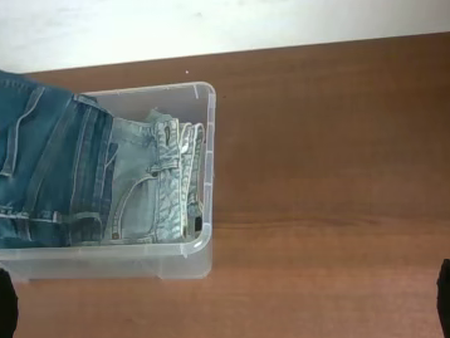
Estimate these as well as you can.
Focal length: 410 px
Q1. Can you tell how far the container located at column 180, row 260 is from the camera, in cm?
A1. 50.5 cm

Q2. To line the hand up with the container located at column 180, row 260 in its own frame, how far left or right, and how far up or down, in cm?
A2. 3.7 cm to the left / 27.3 cm down

